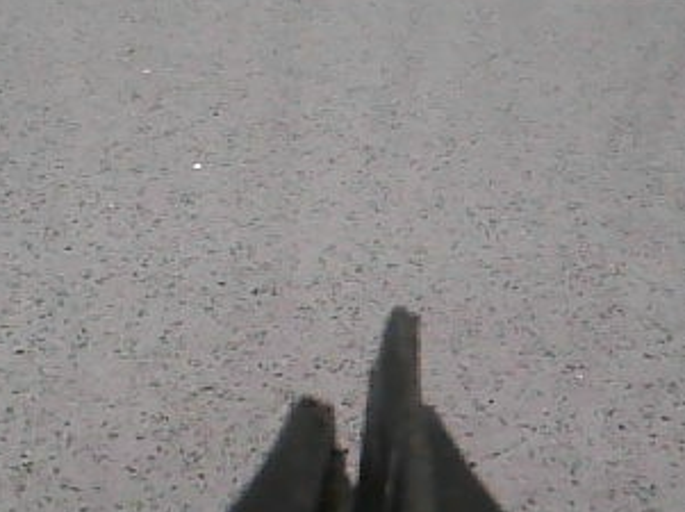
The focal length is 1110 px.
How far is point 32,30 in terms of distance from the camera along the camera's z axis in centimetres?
61.7

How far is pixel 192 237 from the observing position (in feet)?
1.501

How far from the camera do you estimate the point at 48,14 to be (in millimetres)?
636

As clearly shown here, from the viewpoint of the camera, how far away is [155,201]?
18.85 inches

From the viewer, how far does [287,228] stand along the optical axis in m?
0.469

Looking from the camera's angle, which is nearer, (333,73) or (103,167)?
(103,167)

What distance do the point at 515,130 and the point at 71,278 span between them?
9.52 inches

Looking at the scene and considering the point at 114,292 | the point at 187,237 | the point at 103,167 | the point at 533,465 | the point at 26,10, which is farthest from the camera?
the point at 26,10

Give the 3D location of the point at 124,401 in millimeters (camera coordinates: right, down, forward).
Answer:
(-72, 48, 375)

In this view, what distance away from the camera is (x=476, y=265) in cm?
45.5

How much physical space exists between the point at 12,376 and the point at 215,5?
345 mm

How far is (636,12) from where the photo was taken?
0.708m

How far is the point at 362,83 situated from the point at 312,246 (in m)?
0.162

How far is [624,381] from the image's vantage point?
0.399 metres

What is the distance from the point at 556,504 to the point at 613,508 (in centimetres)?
1.8

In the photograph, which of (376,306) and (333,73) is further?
(333,73)

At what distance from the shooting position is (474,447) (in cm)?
36.6

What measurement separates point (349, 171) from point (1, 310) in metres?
0.173

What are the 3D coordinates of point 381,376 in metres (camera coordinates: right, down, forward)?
(0.004, 0.014, 0.127)

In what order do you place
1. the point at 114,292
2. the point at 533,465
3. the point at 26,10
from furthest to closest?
1. the point at 26,10
2. the point at 114,292
3. the point at 533,465

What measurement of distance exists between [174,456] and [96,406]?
0.035 metres

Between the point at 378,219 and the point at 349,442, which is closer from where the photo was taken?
the point at 349,442

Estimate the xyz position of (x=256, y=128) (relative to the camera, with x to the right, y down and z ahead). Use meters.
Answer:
(-0.042, -0.062, 0.542)
